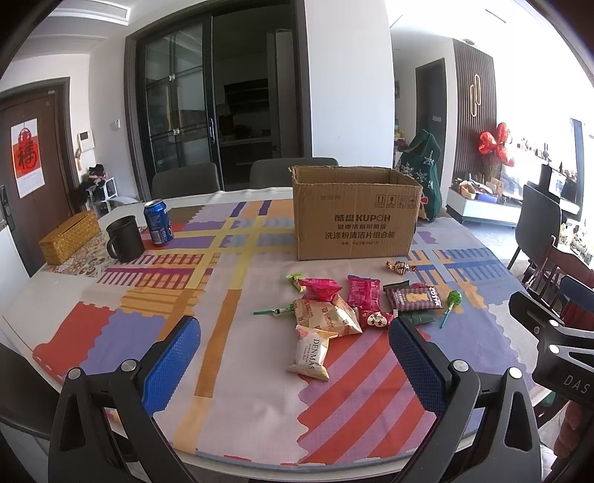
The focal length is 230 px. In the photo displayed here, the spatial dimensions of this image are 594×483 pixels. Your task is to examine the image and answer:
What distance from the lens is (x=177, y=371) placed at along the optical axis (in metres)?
0.078

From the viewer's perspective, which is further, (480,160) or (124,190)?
(480,160)

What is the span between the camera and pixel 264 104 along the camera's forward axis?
300.7cm

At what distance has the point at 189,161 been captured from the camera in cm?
166.3

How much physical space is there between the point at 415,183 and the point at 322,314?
296 millimetres

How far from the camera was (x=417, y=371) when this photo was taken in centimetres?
7.2

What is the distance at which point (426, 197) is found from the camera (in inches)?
20.64

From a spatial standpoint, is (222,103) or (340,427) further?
(222,103)

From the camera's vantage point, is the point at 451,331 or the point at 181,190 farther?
the point at 181,190

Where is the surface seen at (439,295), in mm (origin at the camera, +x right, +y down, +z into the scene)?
(246, 72, 326)

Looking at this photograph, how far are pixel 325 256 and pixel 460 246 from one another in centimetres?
34.9

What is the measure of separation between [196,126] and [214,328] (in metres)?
1.775

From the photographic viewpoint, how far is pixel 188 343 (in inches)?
3.59

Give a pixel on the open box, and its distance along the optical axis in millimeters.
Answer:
(356, 223), 385 millimeters

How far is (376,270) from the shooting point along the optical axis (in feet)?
1.295

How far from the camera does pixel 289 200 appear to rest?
28.99 inches

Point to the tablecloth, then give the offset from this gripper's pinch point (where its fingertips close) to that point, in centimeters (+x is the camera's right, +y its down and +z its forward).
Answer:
(149, 320), offset (-23.4, 7.4, 17.3)

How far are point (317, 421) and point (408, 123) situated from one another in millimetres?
4137

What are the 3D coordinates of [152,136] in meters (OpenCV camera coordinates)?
(-1.240, -1.015, 1.524)
